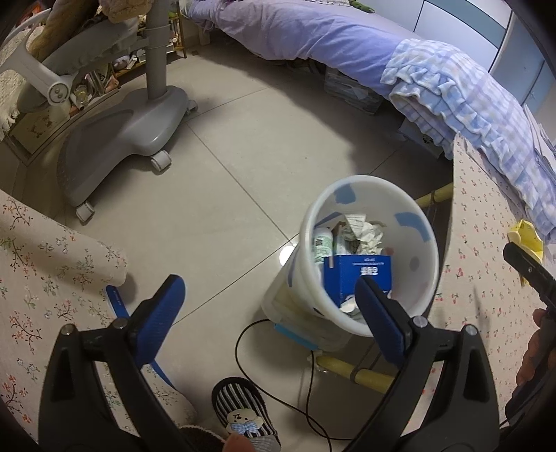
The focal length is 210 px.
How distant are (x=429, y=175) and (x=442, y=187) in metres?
0.366

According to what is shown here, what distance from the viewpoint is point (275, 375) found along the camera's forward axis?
38.3 centimetres

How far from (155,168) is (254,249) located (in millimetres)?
414

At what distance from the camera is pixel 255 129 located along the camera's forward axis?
697 millimetres

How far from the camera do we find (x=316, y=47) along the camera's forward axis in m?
0.556

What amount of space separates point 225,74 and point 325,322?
1.113 meters

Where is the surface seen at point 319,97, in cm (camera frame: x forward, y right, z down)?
(81.8, 22.1, -53.5)

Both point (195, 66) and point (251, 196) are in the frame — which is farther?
point (195, 66)

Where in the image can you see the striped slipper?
[243,414]

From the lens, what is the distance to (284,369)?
1.282 ft

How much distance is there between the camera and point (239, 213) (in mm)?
553

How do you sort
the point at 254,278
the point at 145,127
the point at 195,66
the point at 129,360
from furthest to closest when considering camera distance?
the point at 195,66 > the point at 145,127 > the point at 254,278 > the point at 129,360

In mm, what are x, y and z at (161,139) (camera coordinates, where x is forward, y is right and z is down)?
(559, -327, -241)

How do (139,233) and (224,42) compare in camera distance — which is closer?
(139,233)

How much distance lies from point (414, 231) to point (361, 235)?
0.078 m

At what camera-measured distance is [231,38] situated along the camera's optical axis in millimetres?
1113

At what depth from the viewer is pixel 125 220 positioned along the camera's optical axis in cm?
52.3

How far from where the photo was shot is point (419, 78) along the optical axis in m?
0.329
